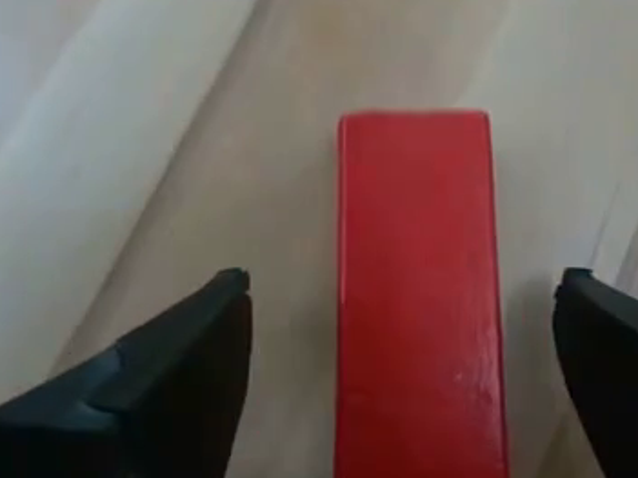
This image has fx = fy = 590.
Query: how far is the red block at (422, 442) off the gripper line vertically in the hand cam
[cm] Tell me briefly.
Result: Should be 1.5 centimeters down.
